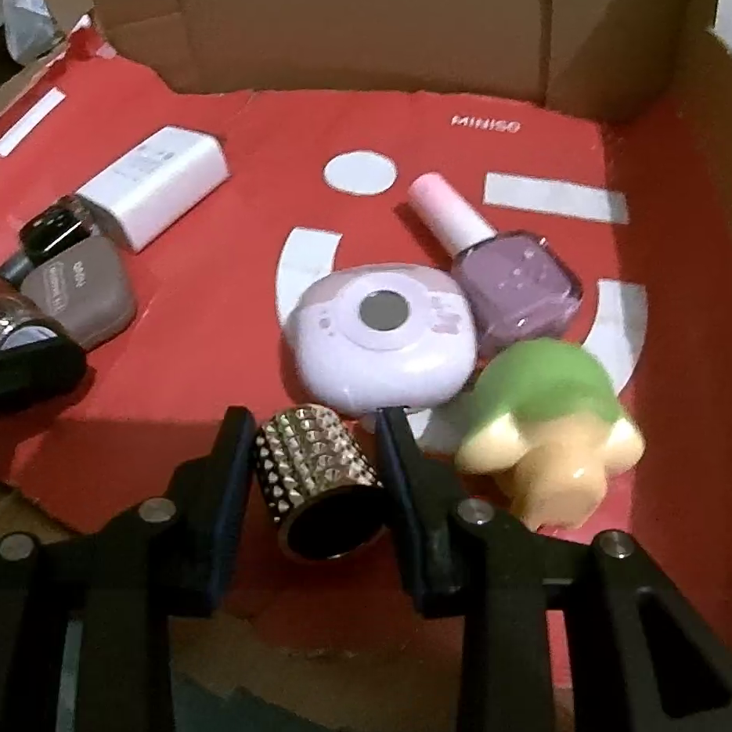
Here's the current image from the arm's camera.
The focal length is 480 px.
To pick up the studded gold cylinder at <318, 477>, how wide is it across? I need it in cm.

approximately 2.4 centimetres

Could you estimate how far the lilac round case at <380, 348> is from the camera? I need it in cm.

approximately 12.2 centimetres

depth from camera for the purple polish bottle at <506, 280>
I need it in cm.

approximately 13.3 centimetres

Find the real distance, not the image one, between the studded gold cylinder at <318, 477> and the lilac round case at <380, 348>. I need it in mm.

approximately 42 millimetres

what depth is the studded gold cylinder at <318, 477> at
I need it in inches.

approximately 3.6 inches

